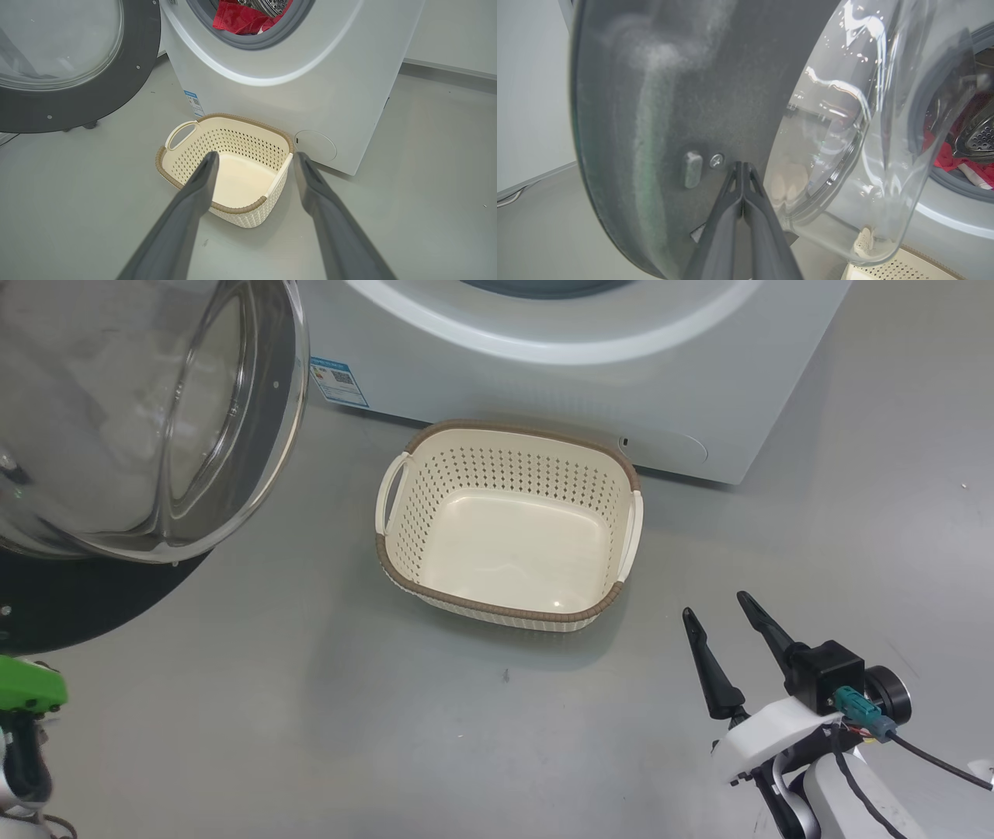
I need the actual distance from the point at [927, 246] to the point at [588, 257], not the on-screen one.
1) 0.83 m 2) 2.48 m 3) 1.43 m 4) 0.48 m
1) 0.83 m
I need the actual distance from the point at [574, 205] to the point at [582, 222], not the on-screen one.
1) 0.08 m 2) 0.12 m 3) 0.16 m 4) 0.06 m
1) 0.08 m
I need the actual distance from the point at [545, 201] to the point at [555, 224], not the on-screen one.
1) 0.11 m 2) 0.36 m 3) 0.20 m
1) 0.11 m
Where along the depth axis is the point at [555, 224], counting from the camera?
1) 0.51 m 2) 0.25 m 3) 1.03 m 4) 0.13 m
1) 0.51 m
